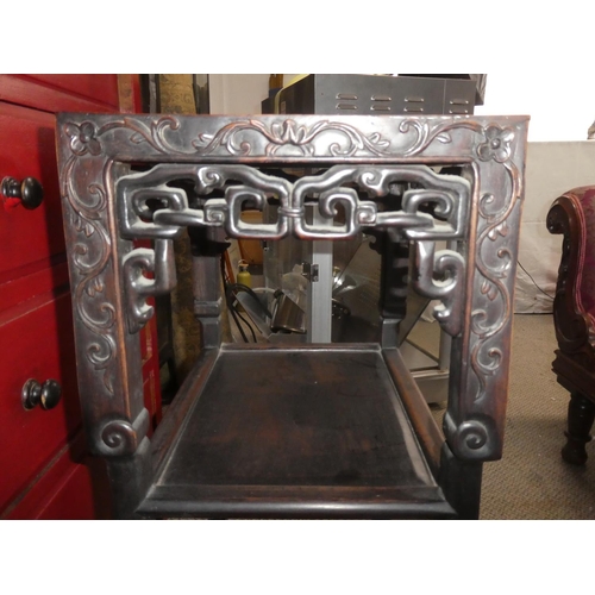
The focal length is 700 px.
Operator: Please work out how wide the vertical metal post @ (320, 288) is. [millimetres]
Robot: 43 millimetres
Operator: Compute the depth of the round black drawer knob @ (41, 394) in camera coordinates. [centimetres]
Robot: 68.6 centimetres
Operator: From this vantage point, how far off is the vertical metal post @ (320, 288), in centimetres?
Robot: 131.7 centimetres
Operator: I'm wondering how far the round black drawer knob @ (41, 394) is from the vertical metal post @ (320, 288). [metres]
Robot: 0.706 metres
